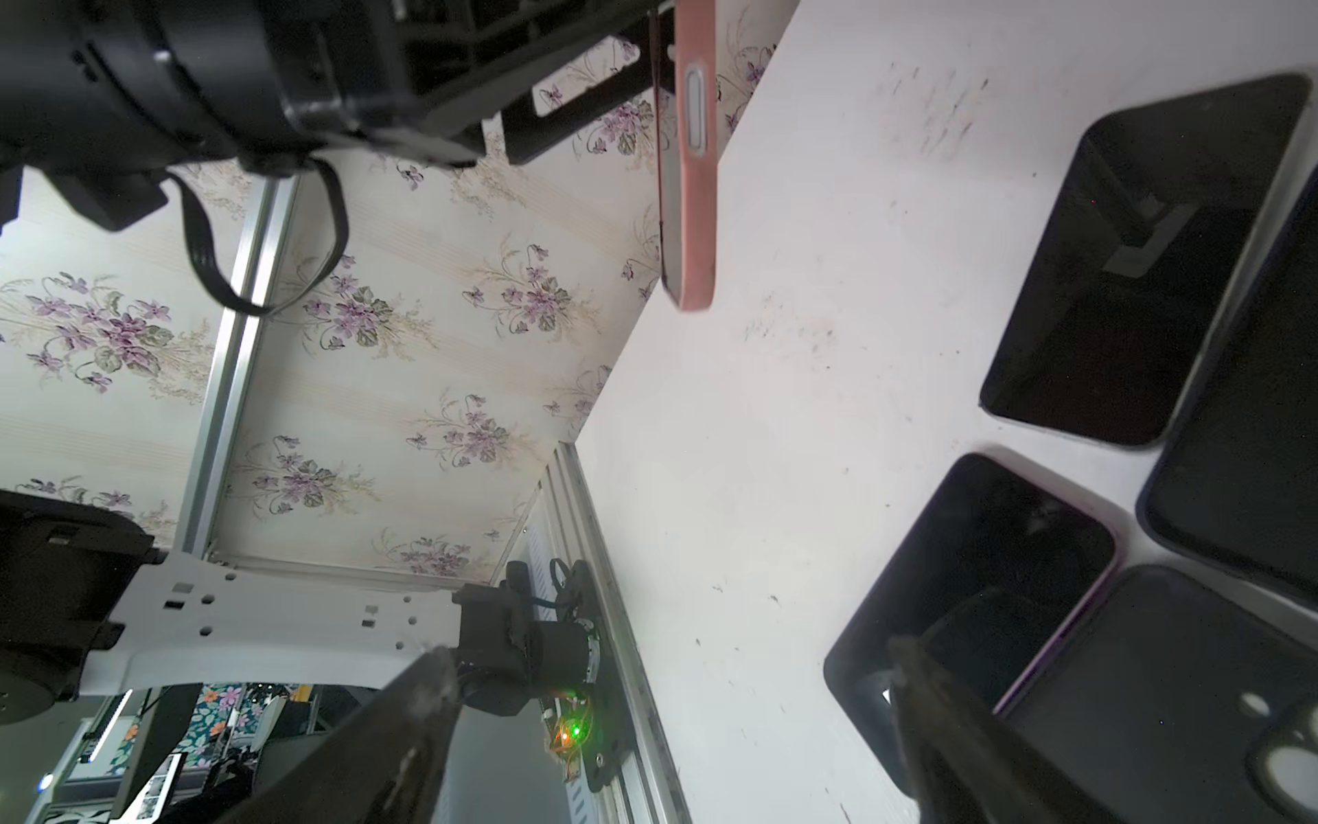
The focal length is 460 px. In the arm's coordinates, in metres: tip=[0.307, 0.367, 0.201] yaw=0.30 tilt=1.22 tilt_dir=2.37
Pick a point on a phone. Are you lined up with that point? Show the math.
Phone: pixel (688, 158)
Going straight down, the gripper lands at: (1019, 683)
Offset right in the image ≈ 0.024 m (as if seen from straight overhead; perspective puts the point's pixel left of the landing spot)
Offset up in the image ≈ 0.118 m
Image right, in the arm's axes = (cos(yaw), sin(yaw)) = (cos(0.30), sin(0.30)) = (0.955, 0.296)
Image up, in the arm's axes = (-sin(yaw), cos(yaw)) = (-0.296, 0.955)
Move = offset right × image right + offset up × image up = 0.024 × (0.955, 0.296) + 0.118 × (-0.296, 0.955) = (-0.012, 0.120) m
Goal = tip + move = (0.307, 0.367) + (-0.012, 0.120) = (0.295, 0.487) m
Length of the move = √((-0.012)² + 0.120²) = 0.121 m
Lined up (within 0.02 m)? 0.121 ≥ 0.02, so no
